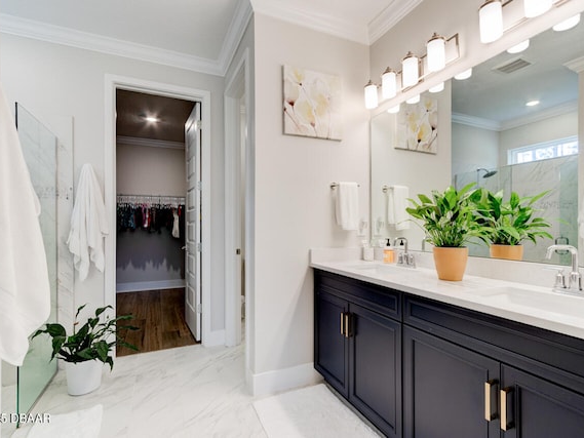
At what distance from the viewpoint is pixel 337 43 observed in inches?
94.5

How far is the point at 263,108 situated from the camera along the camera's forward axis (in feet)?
7.06

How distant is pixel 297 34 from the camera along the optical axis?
226cm

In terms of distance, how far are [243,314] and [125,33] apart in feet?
10.8

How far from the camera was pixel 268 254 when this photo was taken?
215 centimetres

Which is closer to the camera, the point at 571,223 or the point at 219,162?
the point at 571,223

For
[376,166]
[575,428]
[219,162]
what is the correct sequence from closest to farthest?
[575,428] → [376,166] → [219,162]

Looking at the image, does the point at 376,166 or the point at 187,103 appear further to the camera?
the point at 187,103

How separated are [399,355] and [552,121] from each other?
1363mm

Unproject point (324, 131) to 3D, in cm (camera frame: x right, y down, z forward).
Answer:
(26, -67, 231)

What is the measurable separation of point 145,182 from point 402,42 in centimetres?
490

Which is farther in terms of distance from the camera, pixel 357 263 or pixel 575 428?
pixel 357 263

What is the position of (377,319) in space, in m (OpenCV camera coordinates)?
(0.47, 0.56, 1.66)

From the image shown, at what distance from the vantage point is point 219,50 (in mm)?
2791

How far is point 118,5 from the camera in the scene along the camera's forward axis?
2.23 metres

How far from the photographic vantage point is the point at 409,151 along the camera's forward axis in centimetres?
224

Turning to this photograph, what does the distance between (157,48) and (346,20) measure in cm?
170

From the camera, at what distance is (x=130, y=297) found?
16.3ft

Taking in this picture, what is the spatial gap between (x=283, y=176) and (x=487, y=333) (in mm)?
1532

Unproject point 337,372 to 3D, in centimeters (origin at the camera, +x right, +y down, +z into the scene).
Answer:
(30, 103, 200)

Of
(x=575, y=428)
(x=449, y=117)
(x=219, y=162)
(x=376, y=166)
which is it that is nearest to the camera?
(x=575, y=428)

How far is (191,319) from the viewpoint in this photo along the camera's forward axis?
332 centimetres

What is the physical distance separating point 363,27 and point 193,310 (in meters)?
3.11
